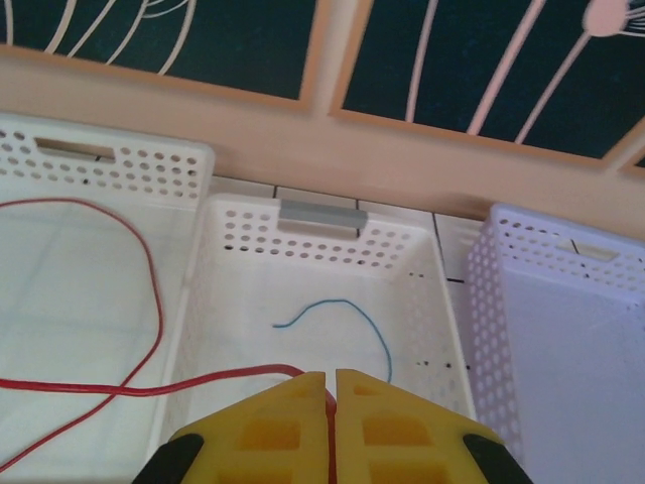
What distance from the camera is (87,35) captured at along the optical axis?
1.123ft

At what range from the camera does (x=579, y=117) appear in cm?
40.6

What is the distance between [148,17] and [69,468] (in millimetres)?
351

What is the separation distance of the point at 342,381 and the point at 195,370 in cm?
27.4

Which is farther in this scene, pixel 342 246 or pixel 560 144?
pixel 560 144

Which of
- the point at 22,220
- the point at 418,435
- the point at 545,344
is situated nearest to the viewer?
the point at 418,435

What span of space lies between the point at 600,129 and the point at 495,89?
135 mm

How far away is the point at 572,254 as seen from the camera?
1.436 feet

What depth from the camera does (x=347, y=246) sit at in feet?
1.248

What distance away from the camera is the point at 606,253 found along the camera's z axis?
17.49 inches

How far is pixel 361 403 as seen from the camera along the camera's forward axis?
7.4cm

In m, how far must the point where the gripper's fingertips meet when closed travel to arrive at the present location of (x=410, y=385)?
0.287

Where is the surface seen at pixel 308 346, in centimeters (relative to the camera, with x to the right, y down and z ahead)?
(-1.2, 9.1, 36.0)

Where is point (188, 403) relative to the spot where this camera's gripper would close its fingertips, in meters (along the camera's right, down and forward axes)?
(-0.105, 0.087, 0.213)

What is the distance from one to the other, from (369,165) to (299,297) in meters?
0.178

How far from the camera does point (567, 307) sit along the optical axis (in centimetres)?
45.3

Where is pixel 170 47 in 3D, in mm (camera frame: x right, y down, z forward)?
(-135, -176, 351)

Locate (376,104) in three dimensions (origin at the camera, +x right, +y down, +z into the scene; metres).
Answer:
(0.054, -0.141, 0.395)

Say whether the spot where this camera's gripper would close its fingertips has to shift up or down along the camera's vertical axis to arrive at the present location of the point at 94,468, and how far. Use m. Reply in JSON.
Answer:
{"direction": "down", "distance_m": 0.121}

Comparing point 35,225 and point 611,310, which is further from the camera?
point 611,310

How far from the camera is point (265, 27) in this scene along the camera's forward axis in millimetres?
337

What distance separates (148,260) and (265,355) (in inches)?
5.65

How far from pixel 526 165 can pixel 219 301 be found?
37.3 cm

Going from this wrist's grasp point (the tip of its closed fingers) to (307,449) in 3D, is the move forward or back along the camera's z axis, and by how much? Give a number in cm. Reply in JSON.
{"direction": "back", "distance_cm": 3.3}

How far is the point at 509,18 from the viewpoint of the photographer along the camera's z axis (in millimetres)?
329

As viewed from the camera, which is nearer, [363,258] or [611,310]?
[363,258]

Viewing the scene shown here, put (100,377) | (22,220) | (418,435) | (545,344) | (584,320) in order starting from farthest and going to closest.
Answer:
(584,320) → (545,344) → (22,220) → (100,377) → (418,435)
